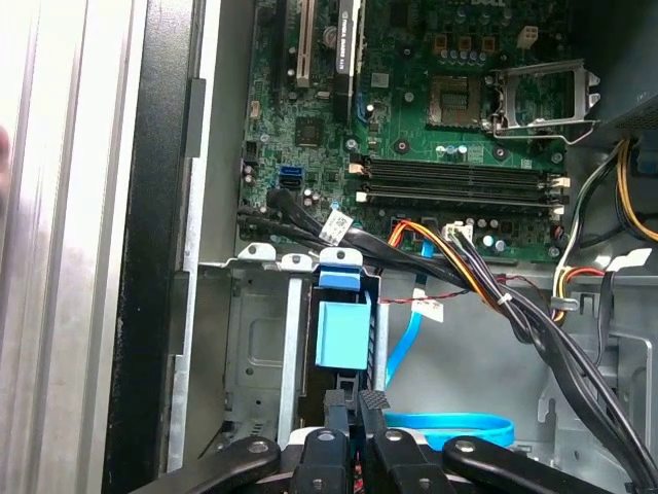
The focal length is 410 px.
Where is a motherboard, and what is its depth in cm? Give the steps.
Position in the image: (418, 110)
Edge pixels: (249, 104), (572, 134)
Size in pixels = √((572 - 249)² + (134 - 104)²) = 324 px
Actual size ≈ 23.8 cm
Depth = focal length × actual size / size in pixels = 410 × 23.8 / 324 = 30.1 cm
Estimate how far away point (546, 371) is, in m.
0.32
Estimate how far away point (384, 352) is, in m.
0.17
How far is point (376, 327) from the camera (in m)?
0.18
